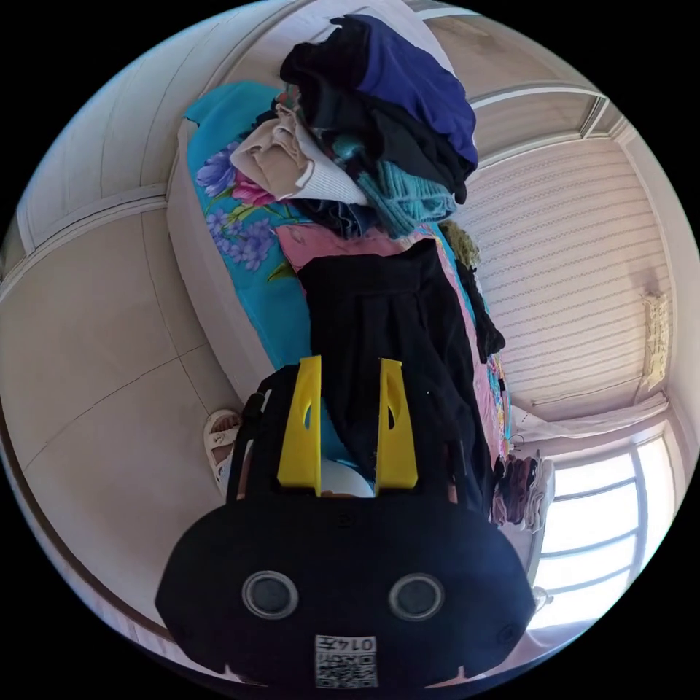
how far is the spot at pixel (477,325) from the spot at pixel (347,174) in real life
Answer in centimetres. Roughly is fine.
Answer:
104 cm
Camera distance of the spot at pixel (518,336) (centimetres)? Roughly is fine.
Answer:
176 cm
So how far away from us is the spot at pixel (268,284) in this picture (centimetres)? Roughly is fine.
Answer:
23 cm
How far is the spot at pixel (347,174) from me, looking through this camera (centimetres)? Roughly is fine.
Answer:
19 cm
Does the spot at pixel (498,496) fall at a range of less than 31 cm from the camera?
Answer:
no
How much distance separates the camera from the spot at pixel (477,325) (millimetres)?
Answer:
979 mm
